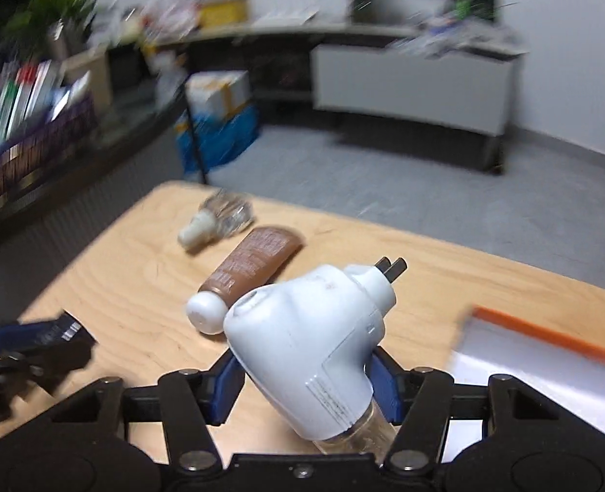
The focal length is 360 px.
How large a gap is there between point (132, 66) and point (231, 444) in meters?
0.697

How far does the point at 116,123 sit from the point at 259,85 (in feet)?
3.112

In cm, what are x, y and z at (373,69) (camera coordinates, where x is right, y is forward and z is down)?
(21.2, 99.6, -53.7)

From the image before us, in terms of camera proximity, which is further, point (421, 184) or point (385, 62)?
point (421, 184)

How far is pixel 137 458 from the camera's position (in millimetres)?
51

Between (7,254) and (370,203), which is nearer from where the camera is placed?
(7,254)

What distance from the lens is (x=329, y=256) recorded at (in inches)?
12.43

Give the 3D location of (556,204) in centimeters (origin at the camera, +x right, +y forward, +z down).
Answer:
(85.3, 100.1, -15.4)

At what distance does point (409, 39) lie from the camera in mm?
970

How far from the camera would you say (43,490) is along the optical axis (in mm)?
36

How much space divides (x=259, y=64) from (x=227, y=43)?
15.4 centimetres

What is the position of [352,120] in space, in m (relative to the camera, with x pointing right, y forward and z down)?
(0.210, 1.467, -0.534)

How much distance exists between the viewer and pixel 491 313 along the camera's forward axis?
200 millimetres

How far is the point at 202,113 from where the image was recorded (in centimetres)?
111.5

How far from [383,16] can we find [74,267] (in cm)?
143.9

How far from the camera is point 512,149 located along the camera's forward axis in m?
1.277

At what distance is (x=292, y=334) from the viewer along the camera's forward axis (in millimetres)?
109

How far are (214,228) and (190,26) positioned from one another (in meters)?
1.347

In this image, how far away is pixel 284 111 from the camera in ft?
5.140

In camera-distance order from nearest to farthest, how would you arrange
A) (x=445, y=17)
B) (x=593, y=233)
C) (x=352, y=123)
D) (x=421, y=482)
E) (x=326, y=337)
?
(x=421, y=482)
(x=326, y=337)
(x=593, y=233)
(x=445, y=17)
(x=352, y=123)

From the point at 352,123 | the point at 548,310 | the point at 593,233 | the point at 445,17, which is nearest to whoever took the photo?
the point at 548,310

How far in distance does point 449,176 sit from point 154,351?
3.629 ft

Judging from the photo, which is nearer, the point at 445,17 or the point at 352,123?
the point at 445,17
